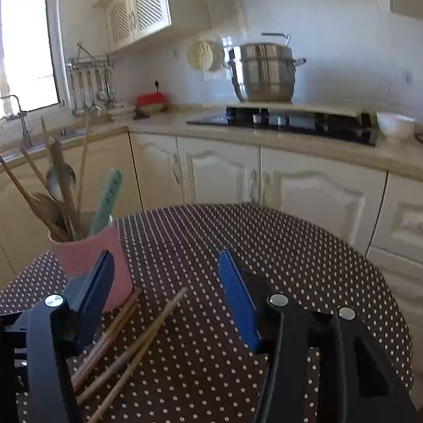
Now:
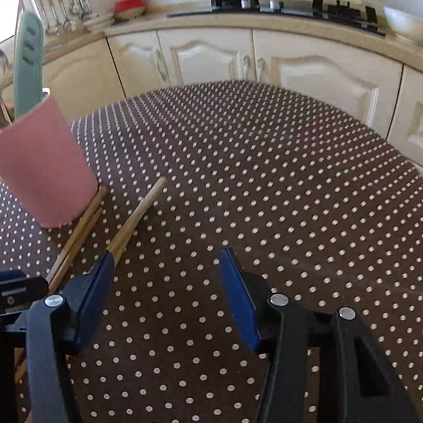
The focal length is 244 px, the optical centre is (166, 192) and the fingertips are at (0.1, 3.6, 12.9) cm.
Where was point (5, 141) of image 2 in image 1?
[77, 250]
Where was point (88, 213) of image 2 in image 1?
[127, 306]
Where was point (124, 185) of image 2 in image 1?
[154, 288]
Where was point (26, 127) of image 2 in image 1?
[95, 243]
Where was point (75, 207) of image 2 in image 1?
[116, 300]
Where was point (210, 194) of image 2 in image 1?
[217, 300]
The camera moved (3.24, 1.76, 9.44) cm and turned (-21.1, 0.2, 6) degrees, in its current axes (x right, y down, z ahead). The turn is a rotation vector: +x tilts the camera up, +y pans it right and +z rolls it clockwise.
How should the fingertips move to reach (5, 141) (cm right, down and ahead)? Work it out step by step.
In image 1: (77, 250)
Lens distortion: too large to triangulate
Depth ≈ 15.4 cm
Right of the camera ≈ -12.3 cm
Down from the camera ≈ -3.9 cm
Offset = (right, down, depth) - fingertips = (-12.3, -3.9, 15.4) - (0.1, 3.6, 12.9) = (-12.4, -7.5, 2.5) cm
If I closed now, would that point be between the fingertips? no
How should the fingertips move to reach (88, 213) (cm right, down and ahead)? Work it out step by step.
In image 1: (127, 306)
Lens distortion: noticeable, but triangulation still works here
Corrected for the turn = (127, 306) rotated by (21.1, -0.2, -6) degrees = (136, 212)
Disparity in x = 136 - 88 = 48 px
Pixels from centre = 136 - 166 = -30 px
Depth = (focal length · move right - pixels from centre · move ahead) / disparity = (244 · 3.24 - (-30) · 9.44) / 48 = (790.56 - (-283.2)) / 48 = 1073.76 / 48 = 22.4 cm
Right of the camera ≈ -7.4 cm
Down from the camera ≈ 2.0 cm
Offset = (right, down, depth) - fingertips = (-7.4, 2.0, 22.4) - (0.1, 3.6, 12.9) = (-7.5, -1.6, 9.5) cm
If I closed now, would that point be between the fingertips? no
